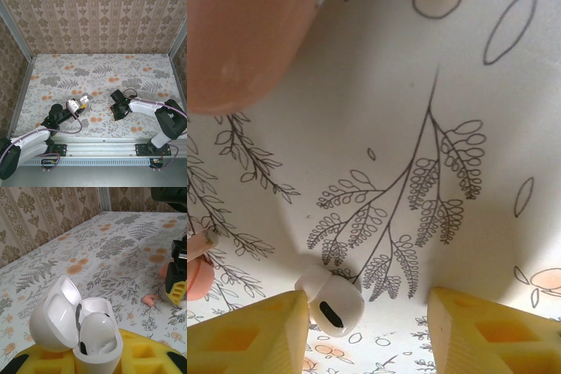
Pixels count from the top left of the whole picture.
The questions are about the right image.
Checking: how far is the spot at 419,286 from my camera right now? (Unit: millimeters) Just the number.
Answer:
91
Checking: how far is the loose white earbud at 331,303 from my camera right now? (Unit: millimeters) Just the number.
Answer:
87
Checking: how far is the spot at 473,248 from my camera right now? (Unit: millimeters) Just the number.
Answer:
77
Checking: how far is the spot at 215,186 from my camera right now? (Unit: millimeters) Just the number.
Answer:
78
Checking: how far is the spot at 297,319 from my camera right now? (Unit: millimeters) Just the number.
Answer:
78
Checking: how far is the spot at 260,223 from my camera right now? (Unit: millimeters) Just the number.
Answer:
85
